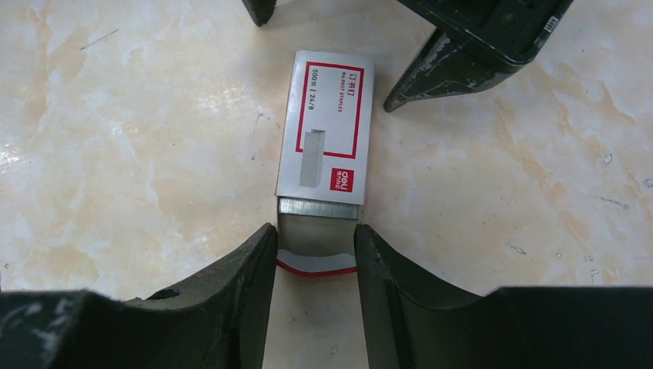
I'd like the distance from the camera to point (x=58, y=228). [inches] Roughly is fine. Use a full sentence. The z-distance from the camera to point (x=58, y=228) is 6 inches.
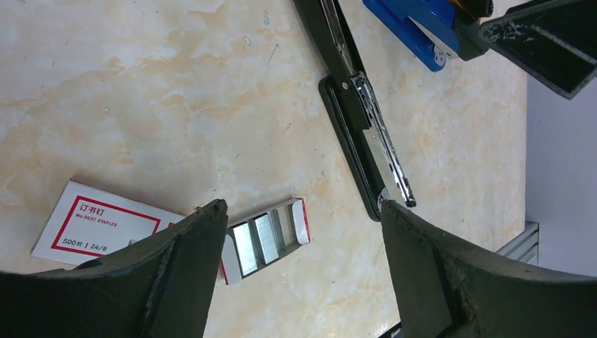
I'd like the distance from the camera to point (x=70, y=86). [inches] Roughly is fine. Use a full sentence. The z-distance from the camera to point (x=70, y=86) is 6 inches.
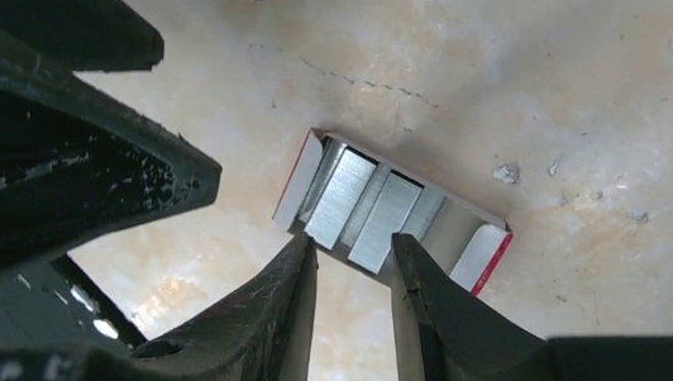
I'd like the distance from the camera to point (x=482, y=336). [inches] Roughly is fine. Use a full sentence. The z-distance from the camera to point (x=482, y=336) is 3 inches.
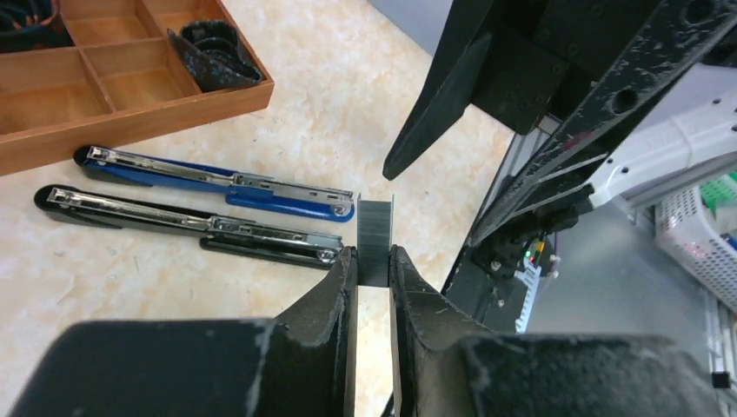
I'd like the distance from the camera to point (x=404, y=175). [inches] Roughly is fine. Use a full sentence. The z-distance from the camera to point (x=404, y=175) is 22 inches.
